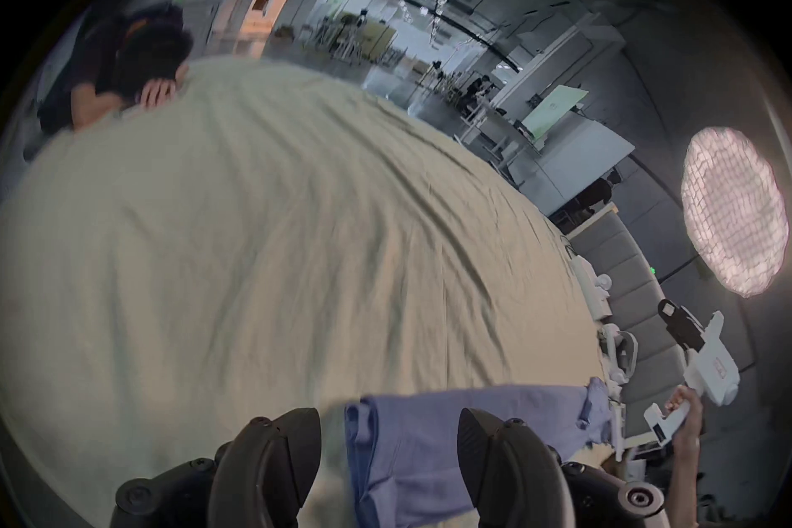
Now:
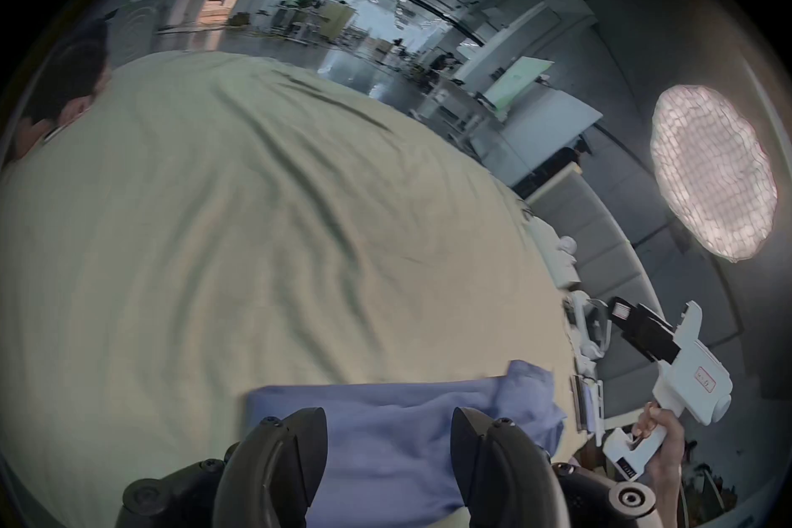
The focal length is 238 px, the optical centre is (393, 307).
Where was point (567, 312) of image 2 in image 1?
[600, 342]
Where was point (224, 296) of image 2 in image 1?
[422, 319]
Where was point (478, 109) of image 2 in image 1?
[517, 137]
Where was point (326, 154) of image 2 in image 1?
[445, 197]
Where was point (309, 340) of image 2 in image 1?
[475, 356]
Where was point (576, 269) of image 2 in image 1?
[609, 303]
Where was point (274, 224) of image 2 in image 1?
[438, 261]
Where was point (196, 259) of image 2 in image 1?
[392, 284]
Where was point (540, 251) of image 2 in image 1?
[580, 287]
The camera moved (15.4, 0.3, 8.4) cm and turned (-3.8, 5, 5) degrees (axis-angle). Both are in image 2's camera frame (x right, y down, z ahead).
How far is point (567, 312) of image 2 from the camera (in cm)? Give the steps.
Match in image 1: (600, 342)
Lens distortion: too large to triangulate
Depth by eye ≈ 71.1 cm
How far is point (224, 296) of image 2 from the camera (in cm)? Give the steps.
Match in image 1: (422, 319)
Lens distortion: too large to triangulate
Depth by eye ≈ 17.2 cm
